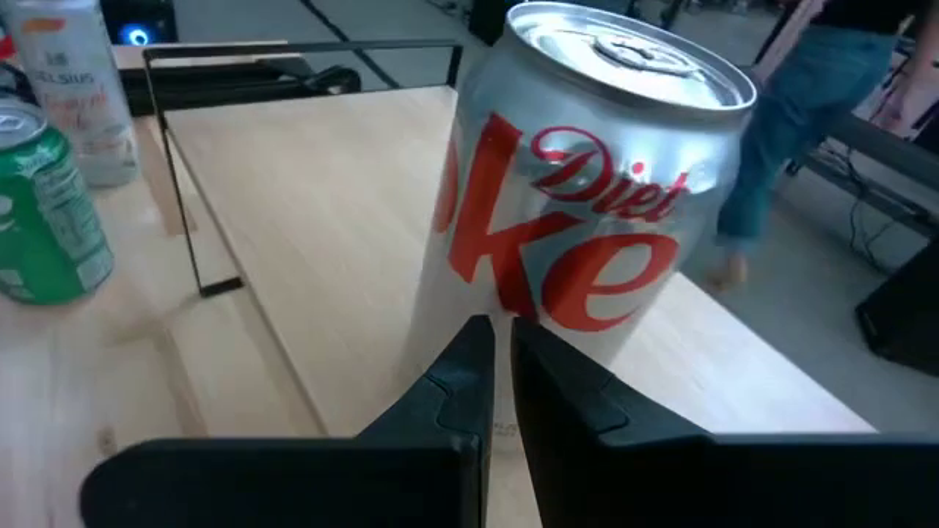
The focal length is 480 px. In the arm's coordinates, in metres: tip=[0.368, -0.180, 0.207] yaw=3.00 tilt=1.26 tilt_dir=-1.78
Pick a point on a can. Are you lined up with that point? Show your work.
Can: pixel (589, 220)
Going straight down, the gripper lands at: (463, 482)
Gap right in the picture ≈ 0.011 m
Gap up in the picture ≈ 0.015 m
Picture right, in the arm's axes = (cos(yaw), sin(yaw)) = (cos(3.00), sin(3.00)) = (-0.990, 0.141)
Picture up, in the arm's axes = (-sin(yaw), cos(yaw)) = (-0.141, -0.990)
Move = gap right * picture right + gap up * picture up = 0.011 * (-0.990, 0.141) + 0.015 * (-0.141, -0.990) = (-0.013, -0.013) m
Goal = tip + move = (0.368, -0.180) + (-0.013, -0.013) = (0.355, -0.193) m
Distance to move = sqrt((-0.013)^2 + (-0.013)^2) = 0.018 m
Lined up (within 0.02 m)? 0.018 < 0.02, so yes
